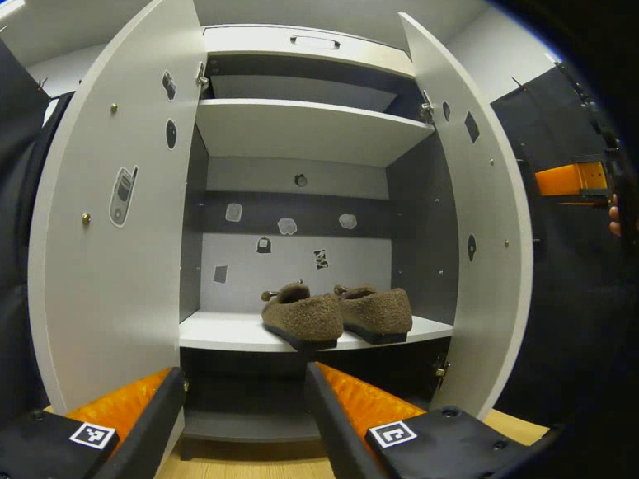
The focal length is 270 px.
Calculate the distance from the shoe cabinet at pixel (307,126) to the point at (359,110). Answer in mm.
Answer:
121 mm.
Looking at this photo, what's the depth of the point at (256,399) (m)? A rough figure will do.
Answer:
0.47 m.
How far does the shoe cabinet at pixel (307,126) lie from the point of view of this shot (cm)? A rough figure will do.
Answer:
52 cm.
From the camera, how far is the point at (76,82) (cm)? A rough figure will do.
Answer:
69 cm.
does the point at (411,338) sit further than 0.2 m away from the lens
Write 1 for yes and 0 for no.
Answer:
1
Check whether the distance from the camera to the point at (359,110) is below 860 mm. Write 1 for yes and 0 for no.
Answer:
1
